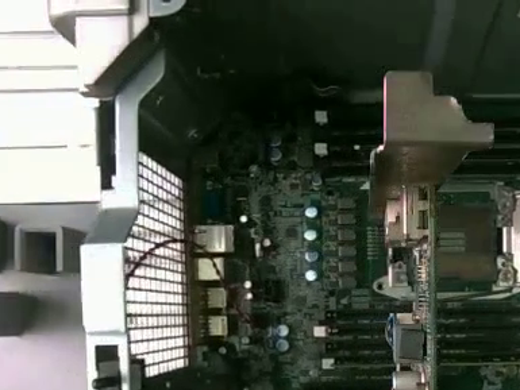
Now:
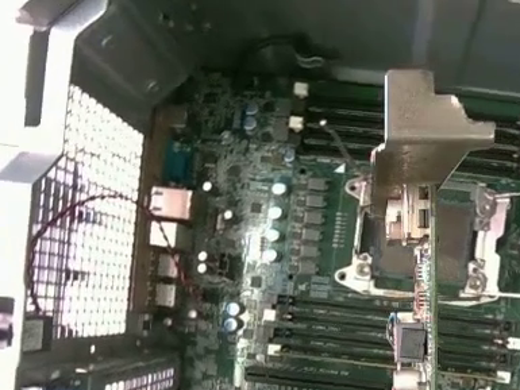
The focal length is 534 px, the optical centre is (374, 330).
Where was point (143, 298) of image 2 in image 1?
[198, 331]
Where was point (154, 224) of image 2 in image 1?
[202, 261]
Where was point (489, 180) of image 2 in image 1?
[506, 178]
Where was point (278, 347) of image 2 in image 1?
[332, 360]
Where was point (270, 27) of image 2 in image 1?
[291, 64]
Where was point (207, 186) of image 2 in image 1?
[243, 219]
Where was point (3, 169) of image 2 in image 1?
[93, 232]
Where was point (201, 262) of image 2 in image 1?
[247, 290]
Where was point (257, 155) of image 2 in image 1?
[285, 184]
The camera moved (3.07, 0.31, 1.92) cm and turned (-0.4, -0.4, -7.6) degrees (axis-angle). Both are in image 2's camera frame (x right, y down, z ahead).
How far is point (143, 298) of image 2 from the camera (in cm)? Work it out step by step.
Match in image 1: (198, 331)
Lens distortion: small
Corrected for the turn = (198, 331) rotated by (0.4, 0.4, 7.6) degrees = (204, 304)
Parallax in x = 204 - 143 = 61 px
Pixels from centre = 204 - 374 = -170 px
Depth = (focal length * move right - pixels from centre * move ahead) / parallax = (534 * 3.07 - (-170) * 1.92) / 61 = (1639.38 - (-326.4)) / 61 = 1965.78 / 61 = 32.2 cm
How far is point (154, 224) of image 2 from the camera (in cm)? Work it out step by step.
Match in image 1: (202, 261)
Lens distortion: small
Corrected for the turn = (202, 261) rotated by (0.4, 0.4, 7.6) degrees = (217, 235)
Parallax in x = 217 - 154 = 63 px
Pixels from centre = 217 - 374 = -157 px
Depth = (focal length * move right - pixels from centre * move ahead) / parallax = (534 * 3.07 - (-157) * 1.92) / 63 = (1639.38 - (-301.44)) / 63 = 1940.82 / 63 = 30.8 cm
